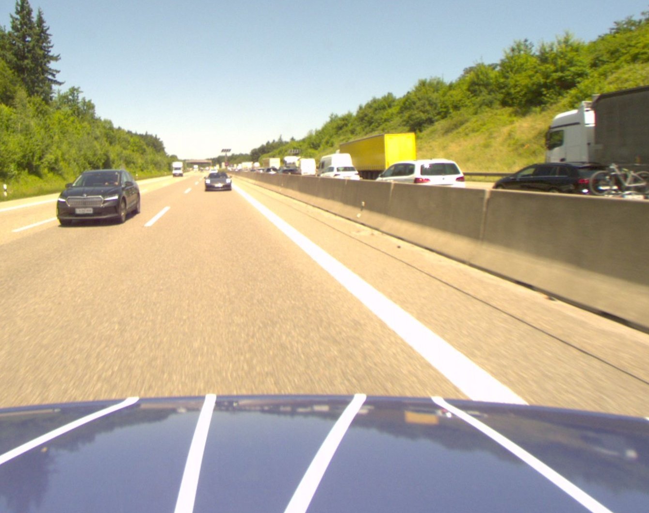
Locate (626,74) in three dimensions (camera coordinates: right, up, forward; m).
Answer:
(23.48, 15.12, 40.99)

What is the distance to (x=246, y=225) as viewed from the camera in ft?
41.0

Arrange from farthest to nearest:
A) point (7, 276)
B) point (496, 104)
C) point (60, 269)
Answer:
point (496, 104) → point (60, 269) → point (7, 276)

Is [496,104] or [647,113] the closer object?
[647,113]

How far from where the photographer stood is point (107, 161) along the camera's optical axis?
64059 millimetres

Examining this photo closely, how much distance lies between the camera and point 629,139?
1833cm

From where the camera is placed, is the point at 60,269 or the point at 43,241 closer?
the point at 60,269

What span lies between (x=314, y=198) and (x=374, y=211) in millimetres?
6639

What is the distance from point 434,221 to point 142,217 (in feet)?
32.3

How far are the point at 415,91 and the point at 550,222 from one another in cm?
7815

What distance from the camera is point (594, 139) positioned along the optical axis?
64.8 ft

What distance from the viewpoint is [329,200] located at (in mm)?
15605

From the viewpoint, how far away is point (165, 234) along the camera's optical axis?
10.7m

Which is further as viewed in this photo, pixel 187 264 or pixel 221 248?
pixel 221 248

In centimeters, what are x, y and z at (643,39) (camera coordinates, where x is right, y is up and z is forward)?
(2704, 1958, 4441)

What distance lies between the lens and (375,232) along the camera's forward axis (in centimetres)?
1089

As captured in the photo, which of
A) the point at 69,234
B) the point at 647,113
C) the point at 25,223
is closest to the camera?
the point at 69,234

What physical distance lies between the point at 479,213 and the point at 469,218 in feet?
0.81

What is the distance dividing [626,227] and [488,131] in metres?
52.8

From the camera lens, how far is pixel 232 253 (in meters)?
8.52

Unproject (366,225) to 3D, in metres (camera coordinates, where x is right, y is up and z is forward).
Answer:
(0.88, 0.81, 11.62)

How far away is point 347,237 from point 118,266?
207 inches

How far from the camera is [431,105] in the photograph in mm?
71911
